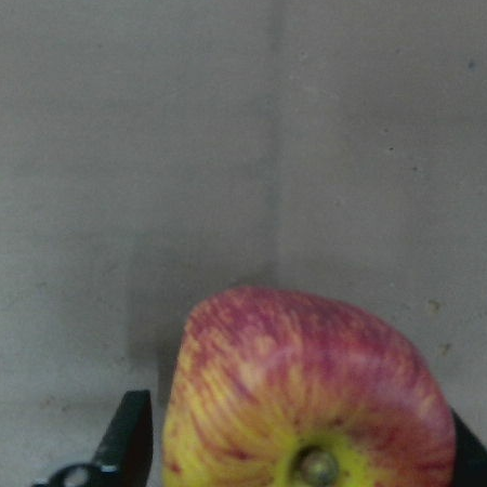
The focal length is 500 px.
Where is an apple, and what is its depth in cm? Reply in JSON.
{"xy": [300, 392], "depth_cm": 9.8}
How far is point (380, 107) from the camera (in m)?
0.156
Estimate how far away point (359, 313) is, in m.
0.116
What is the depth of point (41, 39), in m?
0.153
